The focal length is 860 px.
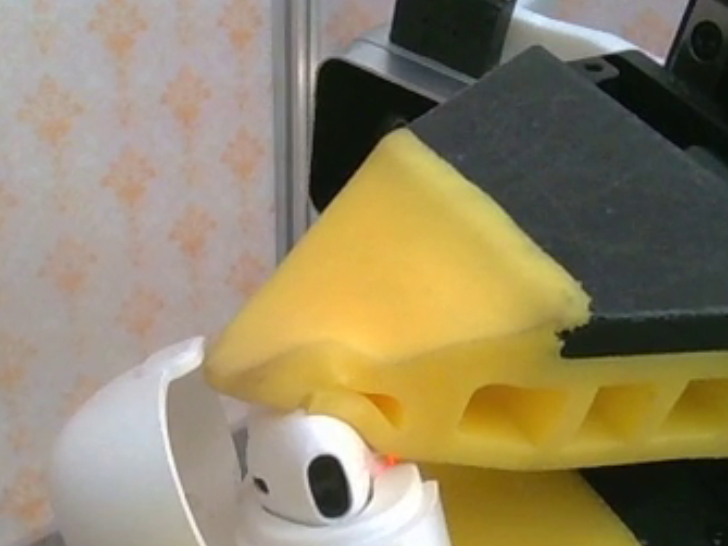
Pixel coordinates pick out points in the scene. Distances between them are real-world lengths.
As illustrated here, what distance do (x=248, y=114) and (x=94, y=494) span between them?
2.660ft

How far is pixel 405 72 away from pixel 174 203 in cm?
65.2

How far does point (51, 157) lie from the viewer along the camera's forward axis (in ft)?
2.242

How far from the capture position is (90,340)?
29.35 inches

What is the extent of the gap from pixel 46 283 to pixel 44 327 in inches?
1.43

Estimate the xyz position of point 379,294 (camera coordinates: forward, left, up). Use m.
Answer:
(0.087, -0.002, -0.002)

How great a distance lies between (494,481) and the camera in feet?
0.445

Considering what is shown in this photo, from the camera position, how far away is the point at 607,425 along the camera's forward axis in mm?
94

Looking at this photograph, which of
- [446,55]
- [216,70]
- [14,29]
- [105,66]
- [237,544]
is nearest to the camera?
[237,544]

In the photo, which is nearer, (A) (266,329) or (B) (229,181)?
(A) (266,329)

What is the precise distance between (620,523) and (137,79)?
2.239ft

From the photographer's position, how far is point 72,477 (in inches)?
2.93

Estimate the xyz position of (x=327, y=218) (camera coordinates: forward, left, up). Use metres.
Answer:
(0.096, 0.004, 0.006)

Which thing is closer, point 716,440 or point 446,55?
point 716,440

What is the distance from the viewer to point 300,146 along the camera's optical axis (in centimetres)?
88.8

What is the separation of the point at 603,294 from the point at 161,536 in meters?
0.046

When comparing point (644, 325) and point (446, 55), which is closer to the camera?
point (644, 325)

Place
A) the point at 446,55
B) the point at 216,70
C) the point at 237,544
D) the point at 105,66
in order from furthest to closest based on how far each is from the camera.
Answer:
the point at 216,70 → the point at 105,66 → the point at 446,55 → the point at 237,544

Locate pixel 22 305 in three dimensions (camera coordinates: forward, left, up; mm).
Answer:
(683, 273, -27)

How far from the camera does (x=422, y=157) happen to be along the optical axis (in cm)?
9.5

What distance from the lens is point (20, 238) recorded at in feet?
2.205

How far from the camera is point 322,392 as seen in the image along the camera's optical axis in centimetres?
8.1

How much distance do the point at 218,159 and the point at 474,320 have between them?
0.779 meters
